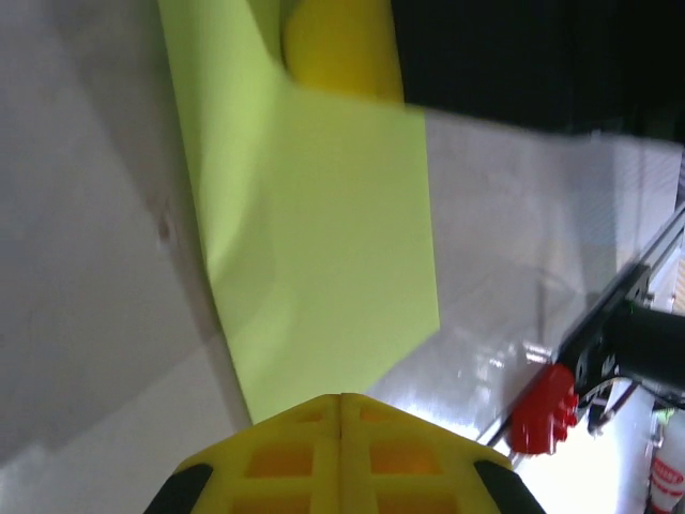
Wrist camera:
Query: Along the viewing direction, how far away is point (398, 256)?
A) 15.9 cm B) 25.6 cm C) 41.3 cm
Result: A) 15.9 cm
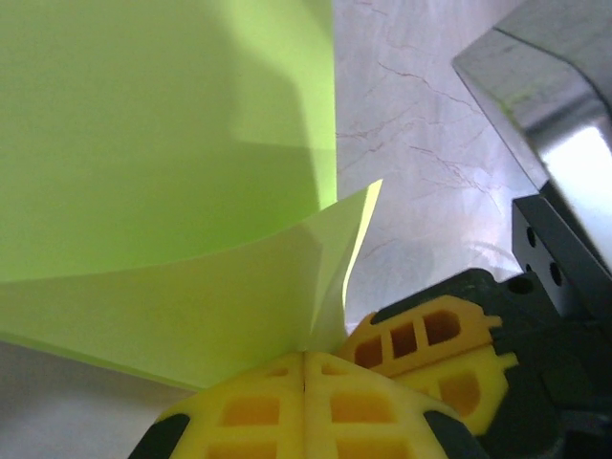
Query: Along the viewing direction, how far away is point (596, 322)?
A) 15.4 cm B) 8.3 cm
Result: B) 8.3 cm
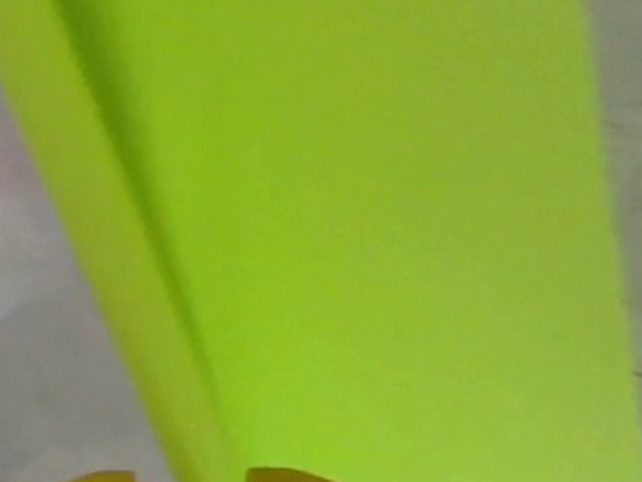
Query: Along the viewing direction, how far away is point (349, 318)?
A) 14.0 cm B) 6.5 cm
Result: A) 14.0 cm
